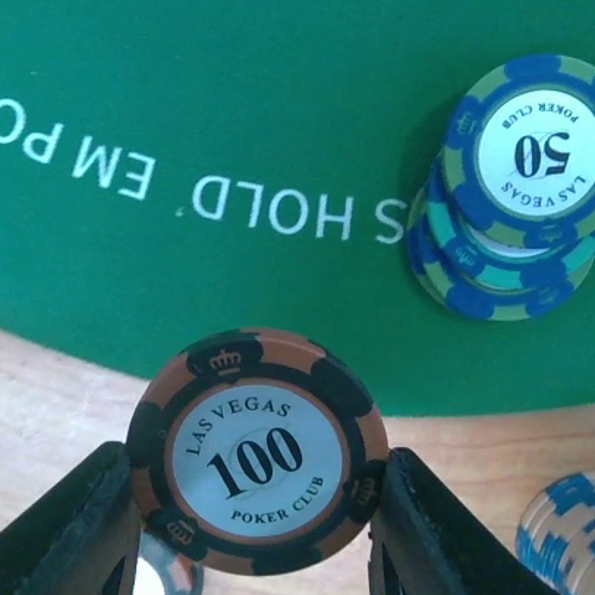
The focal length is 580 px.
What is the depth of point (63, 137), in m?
0.137
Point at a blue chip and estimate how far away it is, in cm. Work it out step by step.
Location: (542, 134)
Edge pixels: (540, 54), (540, 246)
Size in the image = 246 - 54 = 192 px
Actual size: about 3.9 cm
Depth = focal length * actual size / size in the image = 580 * 3.9 / 192 = 11.8 cm
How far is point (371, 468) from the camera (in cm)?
8.8
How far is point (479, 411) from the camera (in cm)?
14.1
